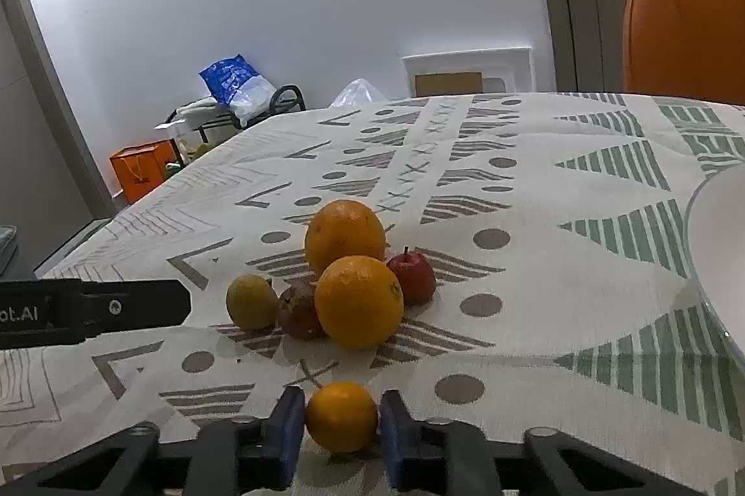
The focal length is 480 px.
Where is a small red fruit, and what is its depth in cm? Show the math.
Position in the image: (411, 267)
Edge pixels: (403, 252), (426, 302)
Apparent size = √((426 − 403)² + (302 − 252)²) = 55 px
Real size ≈ 2.5 cm
Depth = focal length × real size / apparent size = 480 × 2.5 / 55 = 21.8 cm
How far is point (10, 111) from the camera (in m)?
2.06
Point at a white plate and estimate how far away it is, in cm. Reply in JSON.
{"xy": [736, 227], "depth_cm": 16.5}
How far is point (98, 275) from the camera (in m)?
0.33
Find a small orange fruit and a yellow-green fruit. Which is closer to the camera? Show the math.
Small orange fruit: at (357, 296), depth ≈ 19.0 cm
Yellow-green fruit: at (251, 293), depth ≈ 22.7 cm
Depths: 19.0 < 22.7
Closer to the camera: small orange fruit
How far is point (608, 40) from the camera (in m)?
1.25
